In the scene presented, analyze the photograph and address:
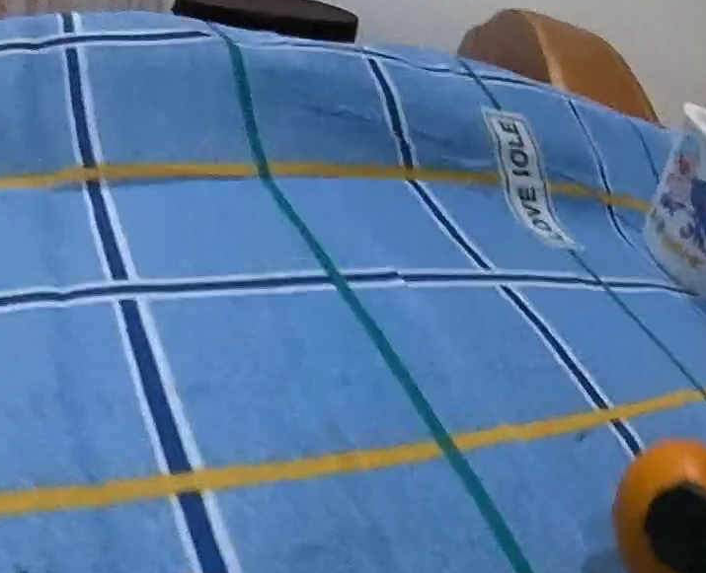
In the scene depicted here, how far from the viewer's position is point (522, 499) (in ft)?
0.53

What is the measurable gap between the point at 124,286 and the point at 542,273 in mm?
188

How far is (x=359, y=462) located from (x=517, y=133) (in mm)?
255

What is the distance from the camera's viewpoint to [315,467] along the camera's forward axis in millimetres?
151

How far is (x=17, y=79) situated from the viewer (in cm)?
23.7

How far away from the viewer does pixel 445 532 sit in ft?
0.48

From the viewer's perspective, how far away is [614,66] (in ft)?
4.24

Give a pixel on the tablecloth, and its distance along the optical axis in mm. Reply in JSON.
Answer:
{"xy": [32, 383], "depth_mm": 147}

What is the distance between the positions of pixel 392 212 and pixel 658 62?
250.8 cm

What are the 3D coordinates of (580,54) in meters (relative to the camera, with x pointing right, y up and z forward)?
(0.546, 0.562, 1.278)

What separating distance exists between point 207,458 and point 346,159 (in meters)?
0.19

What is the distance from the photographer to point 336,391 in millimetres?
177

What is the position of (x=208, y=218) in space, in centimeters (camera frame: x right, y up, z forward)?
(-5.6, 2.8, 23.7)

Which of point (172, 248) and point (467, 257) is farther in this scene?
point (467, 257)

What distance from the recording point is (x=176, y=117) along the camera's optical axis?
0.26 m

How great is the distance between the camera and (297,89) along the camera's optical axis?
28.9 centimetres

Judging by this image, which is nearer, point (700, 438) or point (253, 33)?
point (700, 438)

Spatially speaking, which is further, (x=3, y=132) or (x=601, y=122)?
(x=601, y=122)
